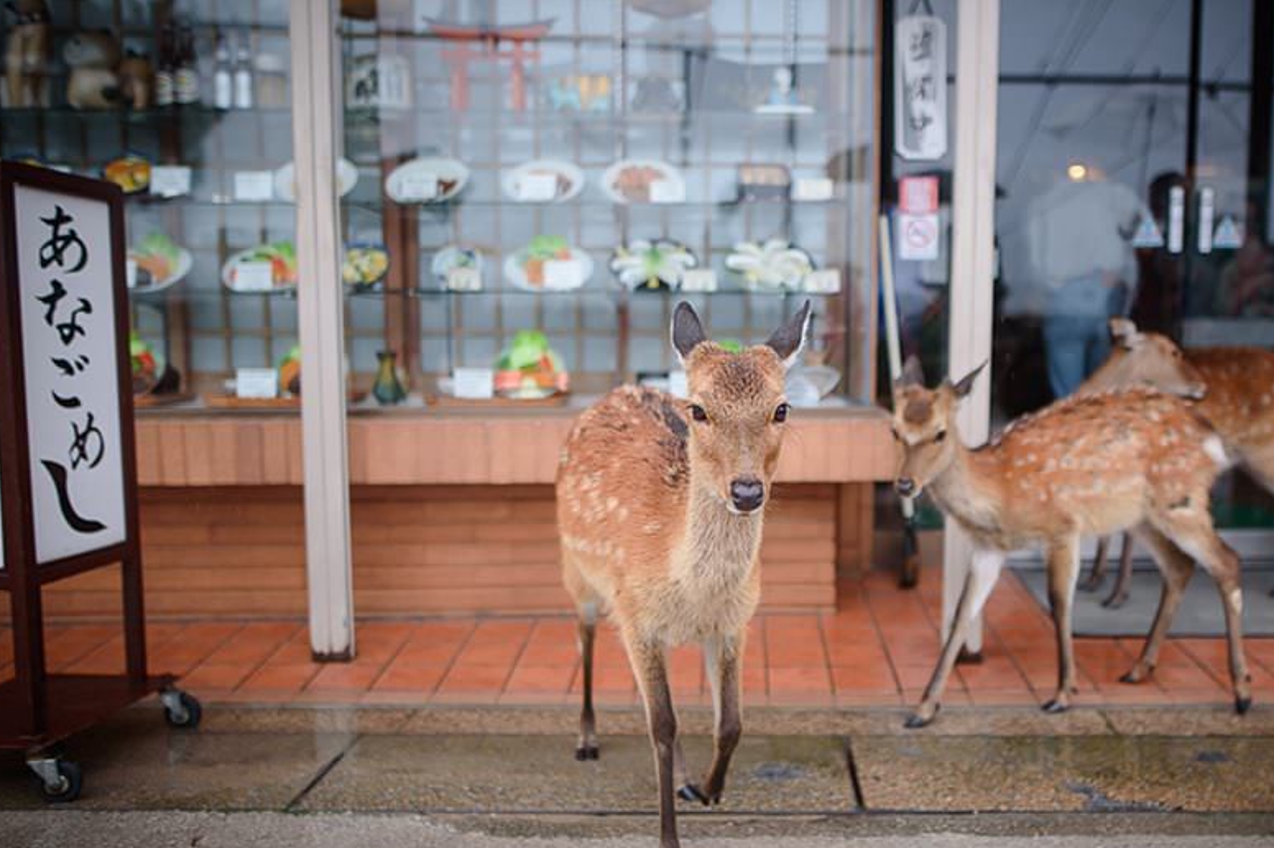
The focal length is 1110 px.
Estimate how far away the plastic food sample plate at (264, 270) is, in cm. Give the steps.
Edge pixels: (221, 272), (297, 265)
True size ≈ 39.7 cm
Size in pixels = sqrt((297 - 221)^2 + (272 - 265)^2) = 76 px
Depth = focal length * true size / size in pixels = 1110 * 39.7 / 76 = 579.8 cm
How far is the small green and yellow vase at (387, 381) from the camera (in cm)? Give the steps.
Edge pixels: (388, 349), (388, 406)
True size ≈ 28.5 cm
Size in pixels = 406 - 349 = 57 px
Depth = focal length * true size / size in pixels = 1110 * 28.5 / 57 = 555.0 cm
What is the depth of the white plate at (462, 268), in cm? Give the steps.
Edge pixels: (428, 268), (488, 268)
True size ≈ 32.1 cm
Size in pixels = 488 - 428 = 60 px
Depth = focal length * true size / size in pixels = 1110 * 32.1 / 60 = 593.9 cm
